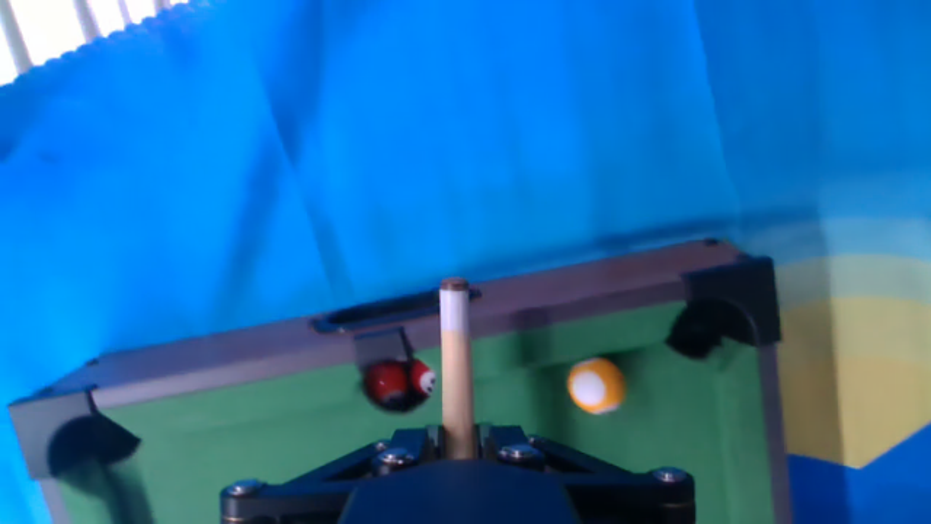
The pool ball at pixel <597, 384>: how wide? 1.0 inches.
